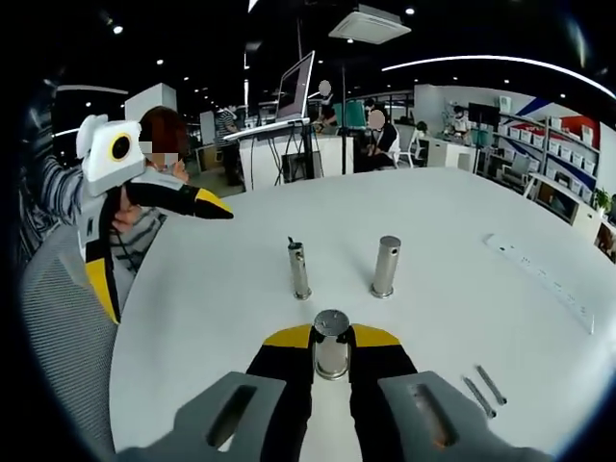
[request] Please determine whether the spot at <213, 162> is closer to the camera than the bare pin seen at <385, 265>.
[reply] No.
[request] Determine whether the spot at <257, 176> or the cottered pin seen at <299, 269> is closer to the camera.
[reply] cottered pin seen at <299, 269>
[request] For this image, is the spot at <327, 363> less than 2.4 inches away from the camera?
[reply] No.
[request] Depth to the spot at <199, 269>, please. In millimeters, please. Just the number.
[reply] 248
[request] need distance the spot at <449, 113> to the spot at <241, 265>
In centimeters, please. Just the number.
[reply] 579.9
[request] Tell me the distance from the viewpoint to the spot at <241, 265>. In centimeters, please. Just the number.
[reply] 25.7
